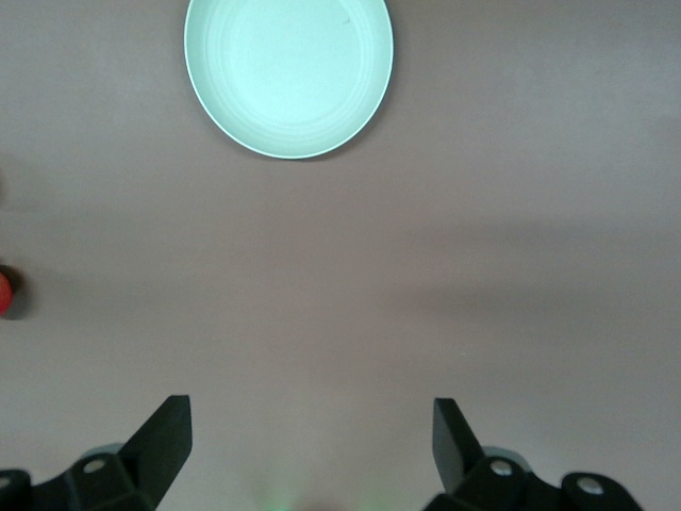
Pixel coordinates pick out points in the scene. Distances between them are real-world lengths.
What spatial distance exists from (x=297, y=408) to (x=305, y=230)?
266 millimetres

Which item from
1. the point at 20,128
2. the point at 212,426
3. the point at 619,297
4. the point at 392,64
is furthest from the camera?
the point at 212,426

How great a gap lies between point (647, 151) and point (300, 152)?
41.8cm

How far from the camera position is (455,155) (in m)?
0.497

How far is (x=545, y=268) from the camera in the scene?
535 mm

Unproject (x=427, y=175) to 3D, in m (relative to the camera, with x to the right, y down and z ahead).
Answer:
(0.103, -0.100, 0.504)

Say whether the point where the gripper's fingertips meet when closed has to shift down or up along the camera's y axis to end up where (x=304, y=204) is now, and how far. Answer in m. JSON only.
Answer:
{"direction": "up", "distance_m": 0.125}

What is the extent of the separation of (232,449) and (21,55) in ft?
1.911

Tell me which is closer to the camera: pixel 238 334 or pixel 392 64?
pixel 392 64

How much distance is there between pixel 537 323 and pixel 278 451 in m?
0.423

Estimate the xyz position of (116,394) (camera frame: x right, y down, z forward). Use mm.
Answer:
(-332, 201, 598)

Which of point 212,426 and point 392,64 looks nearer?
point 392,64

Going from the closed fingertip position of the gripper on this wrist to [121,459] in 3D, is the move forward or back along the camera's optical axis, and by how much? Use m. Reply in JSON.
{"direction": "back", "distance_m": 0.051}

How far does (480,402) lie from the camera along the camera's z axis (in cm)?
59.2

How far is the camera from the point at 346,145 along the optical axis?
0.495m

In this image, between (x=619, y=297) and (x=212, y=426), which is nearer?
(x=619, y=297)

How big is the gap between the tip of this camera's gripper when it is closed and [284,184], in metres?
0.382

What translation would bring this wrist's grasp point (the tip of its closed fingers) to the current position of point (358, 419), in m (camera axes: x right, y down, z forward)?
(0.033, 0.180, 0.441)

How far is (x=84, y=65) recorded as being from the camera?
47.4 centimetres

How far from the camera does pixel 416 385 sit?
0.586 meters

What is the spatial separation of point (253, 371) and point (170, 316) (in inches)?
5.40

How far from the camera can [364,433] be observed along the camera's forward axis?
0.611m

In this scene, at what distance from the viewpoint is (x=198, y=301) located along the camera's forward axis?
0.555 meters

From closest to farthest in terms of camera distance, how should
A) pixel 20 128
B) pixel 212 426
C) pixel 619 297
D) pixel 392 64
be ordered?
pixel 392 64, pixel 20 128, pixel 619 297, pixel 212 426

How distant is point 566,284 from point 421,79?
32.4cm

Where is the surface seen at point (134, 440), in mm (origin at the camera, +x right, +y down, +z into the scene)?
(-60, 53, 118)

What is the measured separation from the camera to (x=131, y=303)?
0.557 metres
